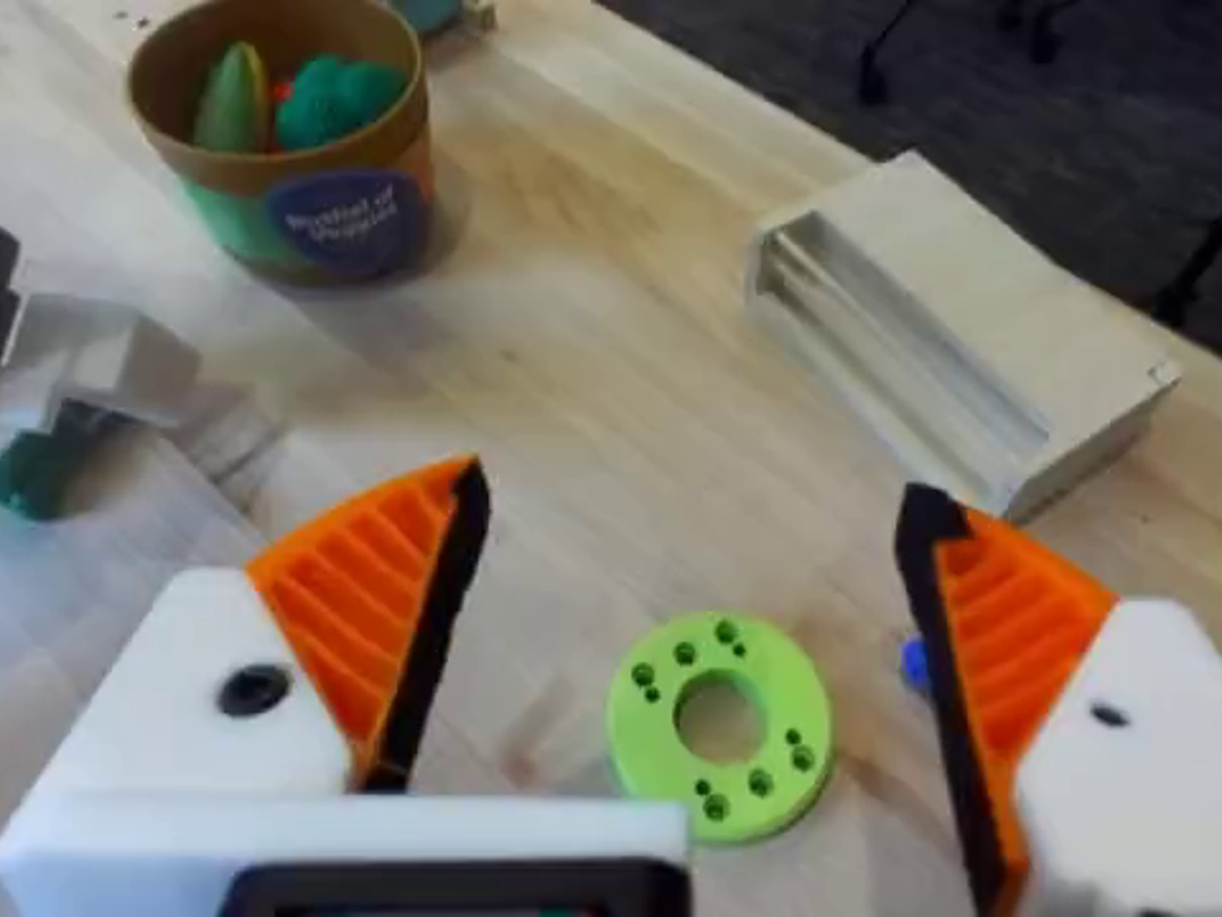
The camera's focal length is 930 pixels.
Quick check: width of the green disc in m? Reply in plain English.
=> Approximately 0.086 m.
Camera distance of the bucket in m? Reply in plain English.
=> Depth: 0.440 m.
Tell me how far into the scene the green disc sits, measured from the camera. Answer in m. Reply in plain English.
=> Maybe 0.344 m.
